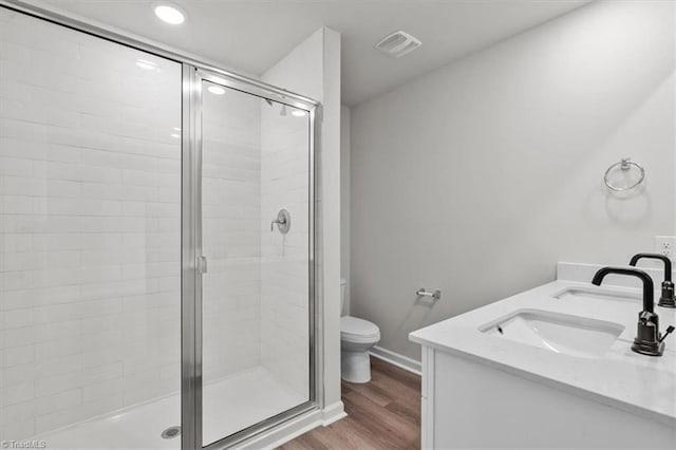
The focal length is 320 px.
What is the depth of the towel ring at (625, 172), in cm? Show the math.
Edge pixels: (603, 176), (645, 176)
Real size ≈ 21.3 cm
Apparent size = 645 - 603 = 42 px
Distance = focal length × real size / apparent size = 320 × 21.3 / 42 = 162.3 cm
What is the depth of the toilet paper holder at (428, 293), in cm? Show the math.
Edge pixels: (416, 291), (441, 295)
Real size ≈ 19.7 cm
Apparent size = √((441 - 416)² + (295 - 291)²) = 25 px
Distance = focal length × real size / apparent size = 320 × 19.7 / 25 = 252.2 cm
